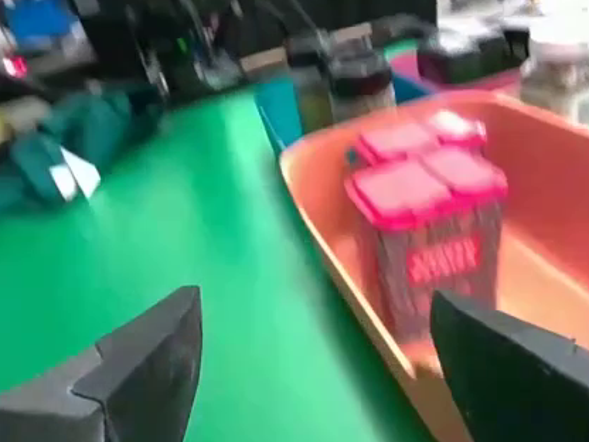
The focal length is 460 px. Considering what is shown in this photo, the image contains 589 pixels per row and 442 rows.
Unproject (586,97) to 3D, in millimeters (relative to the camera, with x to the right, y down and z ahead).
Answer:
(179, -76, 289)

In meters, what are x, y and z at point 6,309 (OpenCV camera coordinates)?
(-0.225, 0.069, 0.348)

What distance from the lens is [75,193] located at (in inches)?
19.23

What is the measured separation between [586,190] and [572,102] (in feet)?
0.242

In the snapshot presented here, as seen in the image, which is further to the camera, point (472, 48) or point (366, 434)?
point (472, 48)

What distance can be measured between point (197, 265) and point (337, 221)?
0.374 feet

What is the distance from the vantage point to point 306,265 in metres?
0.325

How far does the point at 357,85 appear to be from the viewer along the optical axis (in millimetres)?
314

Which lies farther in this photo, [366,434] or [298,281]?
[298,281]

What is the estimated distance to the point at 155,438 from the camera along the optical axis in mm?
77

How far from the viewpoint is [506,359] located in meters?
0.076

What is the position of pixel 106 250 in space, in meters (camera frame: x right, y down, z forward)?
(-0.162, 0.025, 0.391)

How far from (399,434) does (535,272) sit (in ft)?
0.414

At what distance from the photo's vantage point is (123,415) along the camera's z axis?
0.066 metres

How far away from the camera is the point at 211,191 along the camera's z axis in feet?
1.455

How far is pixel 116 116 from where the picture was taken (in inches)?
21.61

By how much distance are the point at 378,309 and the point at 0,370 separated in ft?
0.819

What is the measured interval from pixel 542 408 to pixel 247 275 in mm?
271

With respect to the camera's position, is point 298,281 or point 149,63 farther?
point 149,63

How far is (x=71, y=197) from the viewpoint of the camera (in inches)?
19.12

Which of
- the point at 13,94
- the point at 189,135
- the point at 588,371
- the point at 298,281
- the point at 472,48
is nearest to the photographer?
the point at 588,371

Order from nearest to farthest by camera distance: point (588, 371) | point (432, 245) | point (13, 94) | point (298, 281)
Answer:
1. point (588, 371)
2. point (432, 245)
3. point (298, 281)
4. point (13, 94)

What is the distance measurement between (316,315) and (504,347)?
0.213 metres
